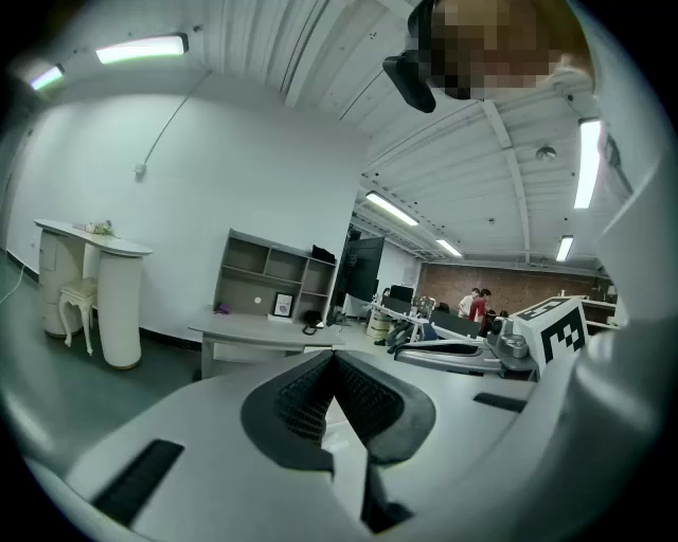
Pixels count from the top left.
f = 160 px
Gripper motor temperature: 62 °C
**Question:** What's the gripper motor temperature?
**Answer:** The gripper motor temperature is 62 °C.

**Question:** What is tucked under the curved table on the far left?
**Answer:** A small white stool

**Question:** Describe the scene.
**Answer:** A fisheye view shows a large room with white walls, a white ceiling and bright strip lights, with a gripper in the foreground. On the left are a curved white table and a desk with shelves. Farther back on the right, people are gathered near cluttered work areas in front of a brick wall.

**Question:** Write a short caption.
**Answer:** A gripper's wide-angle view of a bright workspace with desks and people in the background.

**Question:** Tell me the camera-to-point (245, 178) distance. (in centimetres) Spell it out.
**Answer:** one hundred six centimetres

